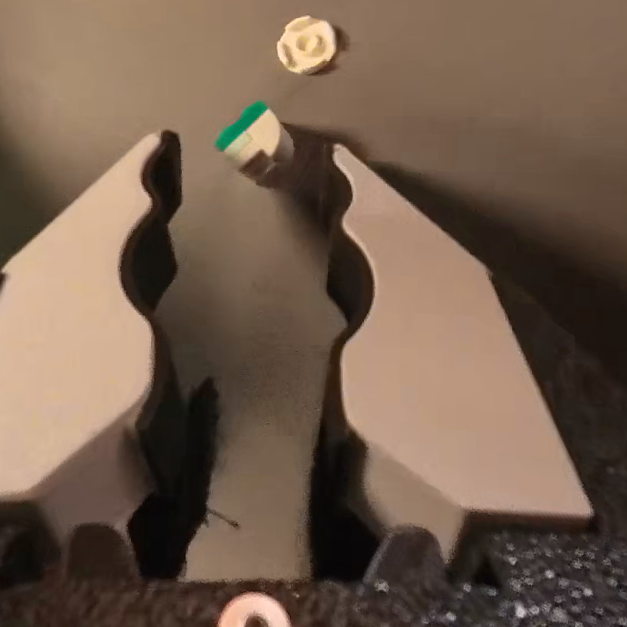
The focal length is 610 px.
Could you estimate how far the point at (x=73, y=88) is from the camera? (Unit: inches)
6.8 in.
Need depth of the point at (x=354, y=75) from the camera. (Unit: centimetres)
15.6 cm.
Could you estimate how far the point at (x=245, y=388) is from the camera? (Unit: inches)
6.3 in.
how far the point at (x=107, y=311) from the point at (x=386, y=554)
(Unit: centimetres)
4.8 cm.
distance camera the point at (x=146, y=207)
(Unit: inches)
4.1 in.
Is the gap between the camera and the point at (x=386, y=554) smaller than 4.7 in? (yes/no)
Yes.
